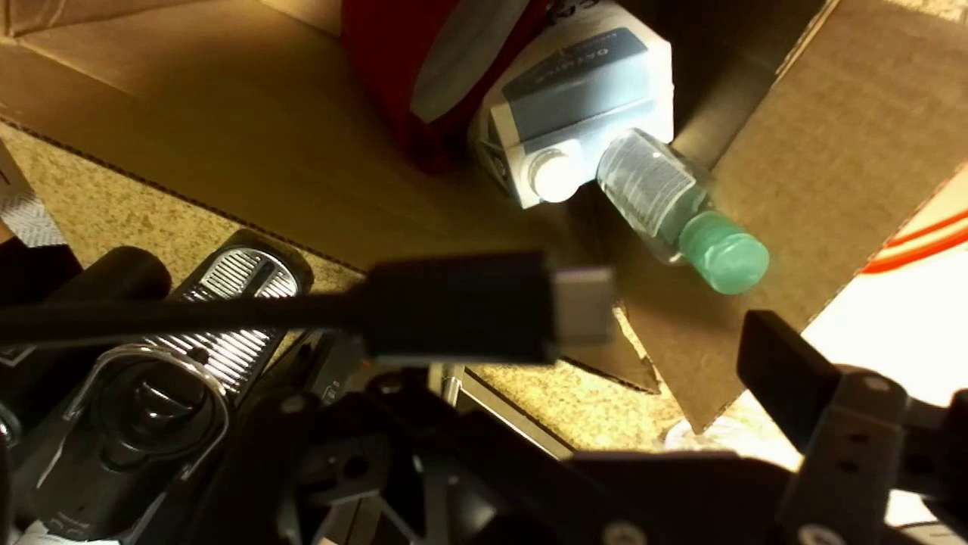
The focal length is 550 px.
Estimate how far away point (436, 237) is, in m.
0.27
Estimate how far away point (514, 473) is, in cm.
8.4
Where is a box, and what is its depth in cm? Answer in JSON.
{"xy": [200, 93], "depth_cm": 26.1}
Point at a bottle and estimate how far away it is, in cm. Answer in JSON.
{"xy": [653, 184], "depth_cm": 24.1}
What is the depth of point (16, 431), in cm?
44.2
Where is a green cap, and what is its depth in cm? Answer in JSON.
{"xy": [721, 248], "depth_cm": 19.9}
